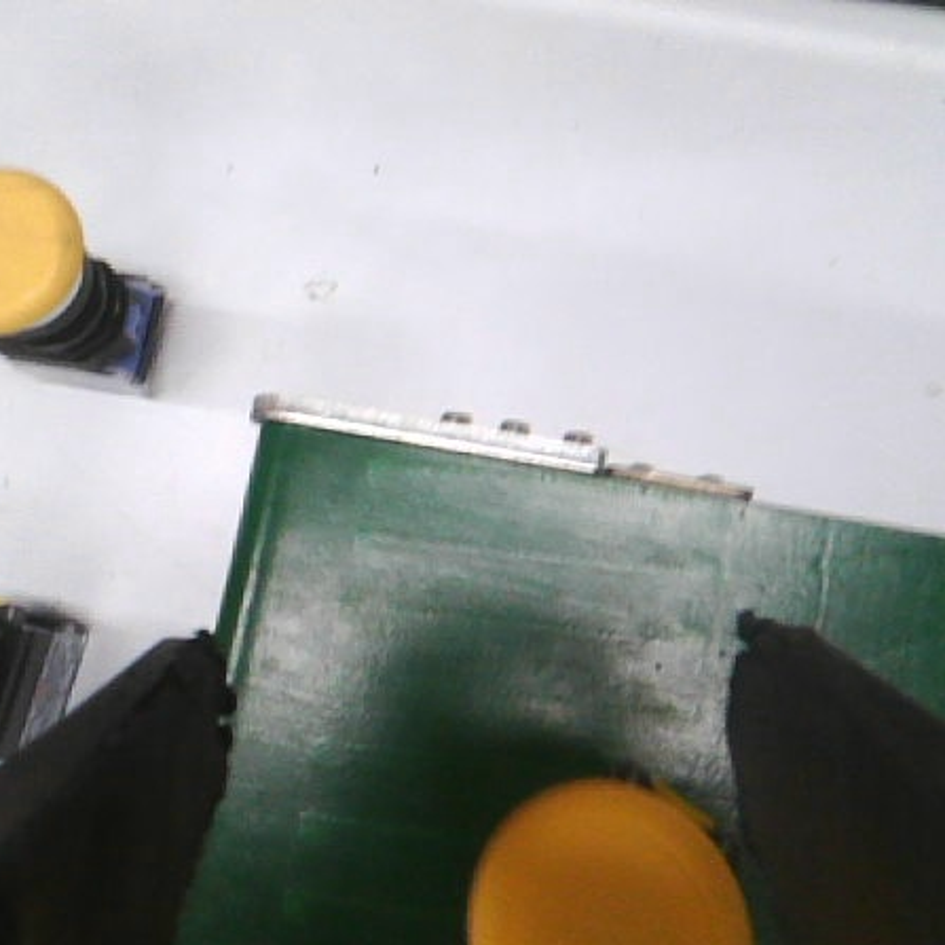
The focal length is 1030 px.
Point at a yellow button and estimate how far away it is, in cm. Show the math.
Position in the image: (607, 908)
Endpoints: (472, 897), (743, 897)
Span in pixels = 743 - 472 = 271 px
True span ~ 3.9 cm
Depth = focal length * true span / span in pixels = 1030 * 3.9 / 271 = 14.8 cm
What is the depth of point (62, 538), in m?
0.296
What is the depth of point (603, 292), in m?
0.309
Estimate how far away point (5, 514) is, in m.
0.298
